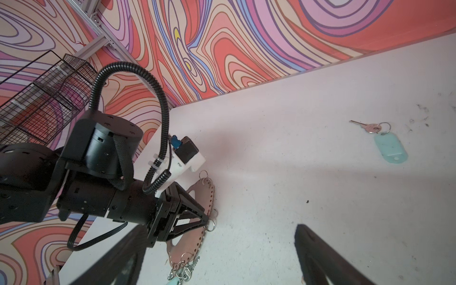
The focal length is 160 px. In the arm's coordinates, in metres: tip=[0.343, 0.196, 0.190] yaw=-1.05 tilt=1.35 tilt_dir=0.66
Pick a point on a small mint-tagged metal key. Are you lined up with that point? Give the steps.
Small mint-tagged metal key: at (391, 148)
Where the gripper would land if lowered vertically: (294, 283)
Gap right in the image: about 0.177 m
Gap up in the image: about 0.120 m
Image right, in the arm's axes = (cos(yaw), sin(yaw)) = (cos(-1.05), sin(-1.05)) = (0.498, -0.867)
Image up, in the arm's axes = (-sin(yaw), cos(yaw)) = (0.867, 0.498)
Move = gap right * image right + gap up * image up = 0.177 * (0.498, -0.867) + 0.120 * (0.867, 0.498) = (0.192, -0.094) m
Target = tip + move = (0.343, 0.196) + (0.192, -0.094) = (0.535, 0.102) m
Distance to move = sqrt(0.192^2 + (-0.094)^2) = 0.214 m
Lined up (within 0.02 m)? 0.214 >= 0.02, so no
